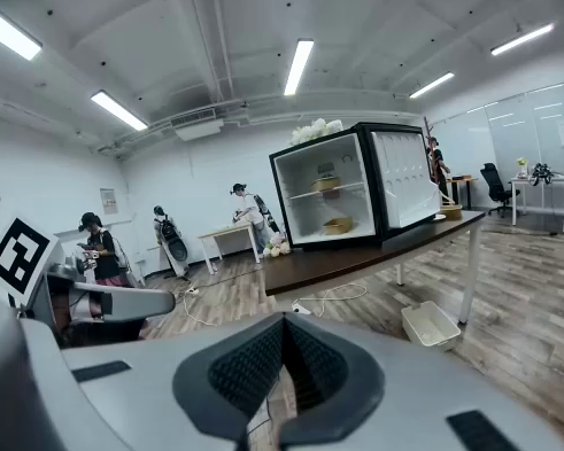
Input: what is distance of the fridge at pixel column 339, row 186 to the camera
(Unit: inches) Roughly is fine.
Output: 29 inches.
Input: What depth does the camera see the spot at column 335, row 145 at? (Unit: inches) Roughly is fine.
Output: 28 inches.
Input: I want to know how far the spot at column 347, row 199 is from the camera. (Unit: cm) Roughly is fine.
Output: 88 centimetres.
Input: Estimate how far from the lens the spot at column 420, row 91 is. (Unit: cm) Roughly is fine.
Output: 296 centimetres.
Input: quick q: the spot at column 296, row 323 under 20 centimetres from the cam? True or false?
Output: True.
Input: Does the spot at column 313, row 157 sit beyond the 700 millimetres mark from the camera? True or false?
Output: True.
